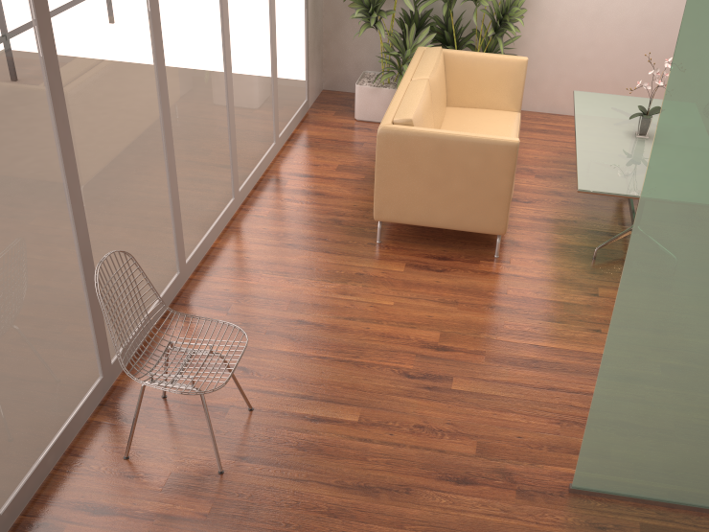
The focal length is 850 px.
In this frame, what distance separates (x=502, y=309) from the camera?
496 centimetres

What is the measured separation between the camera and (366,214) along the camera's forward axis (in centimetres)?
598

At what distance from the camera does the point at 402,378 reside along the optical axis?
4.36m

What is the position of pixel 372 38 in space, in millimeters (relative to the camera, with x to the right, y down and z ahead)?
(168, -2049, 7884)

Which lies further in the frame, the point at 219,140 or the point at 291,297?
the point at 219,140

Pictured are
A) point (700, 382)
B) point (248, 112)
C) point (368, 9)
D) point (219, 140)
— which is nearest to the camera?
point (700, 382)

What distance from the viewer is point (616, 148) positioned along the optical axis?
5690 millimetres

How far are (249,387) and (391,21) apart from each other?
13.9 ft

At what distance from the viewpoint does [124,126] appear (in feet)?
13.5

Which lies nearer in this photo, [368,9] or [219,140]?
[219,140]

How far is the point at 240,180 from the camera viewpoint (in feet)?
19.6

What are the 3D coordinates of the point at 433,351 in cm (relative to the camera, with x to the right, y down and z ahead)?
(43, 47, 458)

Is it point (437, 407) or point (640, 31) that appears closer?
point (437, 407)

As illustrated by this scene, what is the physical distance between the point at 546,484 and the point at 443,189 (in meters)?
2.21

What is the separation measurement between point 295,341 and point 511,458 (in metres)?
1.39

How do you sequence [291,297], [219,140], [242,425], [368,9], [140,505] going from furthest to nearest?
[368,9], [219,140], [291,297], [242,425], [140,505]

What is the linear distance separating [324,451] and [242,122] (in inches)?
110

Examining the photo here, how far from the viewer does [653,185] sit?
2922mm

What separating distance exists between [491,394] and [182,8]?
2599mm

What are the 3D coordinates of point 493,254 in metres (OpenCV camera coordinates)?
(0.91, -0.07, 5.53)

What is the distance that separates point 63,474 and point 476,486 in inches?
71.8

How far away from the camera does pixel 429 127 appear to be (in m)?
5.68

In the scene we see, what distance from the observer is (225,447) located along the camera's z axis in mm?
3886
